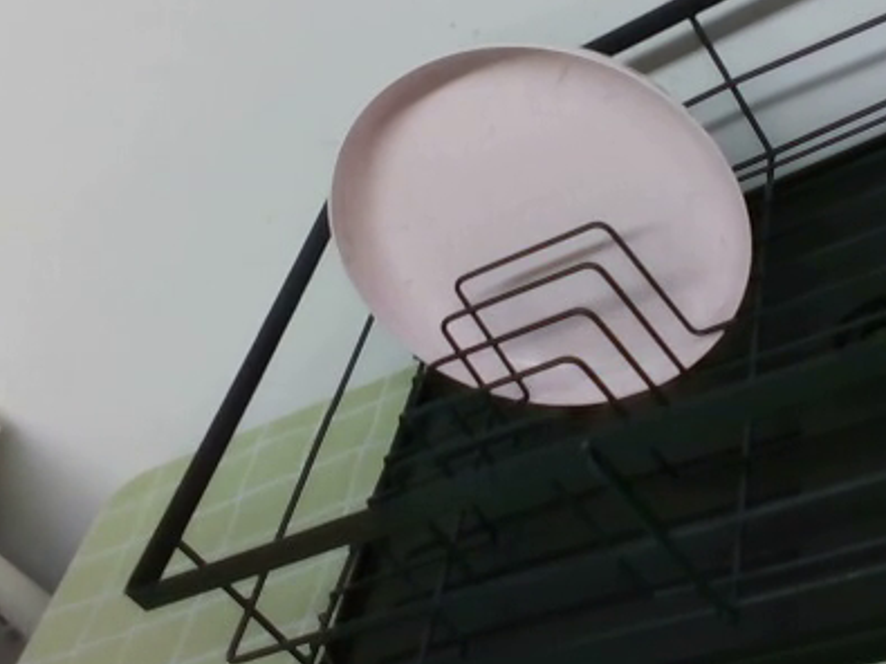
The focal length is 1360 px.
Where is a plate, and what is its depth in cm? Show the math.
Location: (499, 151)
Opposite edges: (333, 226), (748, 226)
Size in the image = 748 − 333 = 415 px
Real size ≈ 19.2 cm
Distance from the camera = focal length × real size ÷ size in the image = 1360 × 19.2 ÷ 415 = 62.9 cm
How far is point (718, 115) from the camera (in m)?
0.721
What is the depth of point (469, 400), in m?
0.702
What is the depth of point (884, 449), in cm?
53.2
